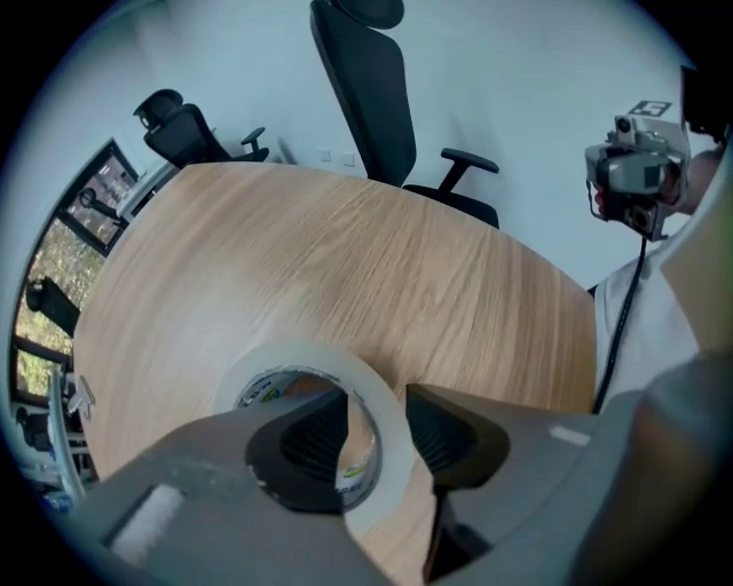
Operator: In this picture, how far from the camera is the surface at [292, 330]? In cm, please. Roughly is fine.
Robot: 15 cm
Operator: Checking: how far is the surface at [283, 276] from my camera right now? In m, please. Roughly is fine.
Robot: 0.17 m
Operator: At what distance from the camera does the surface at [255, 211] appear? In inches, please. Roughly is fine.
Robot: 8 in
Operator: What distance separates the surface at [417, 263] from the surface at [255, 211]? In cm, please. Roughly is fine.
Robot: 24 cm
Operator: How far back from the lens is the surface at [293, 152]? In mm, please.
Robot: 1107 mm
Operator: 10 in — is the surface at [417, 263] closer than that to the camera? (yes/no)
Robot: Yes
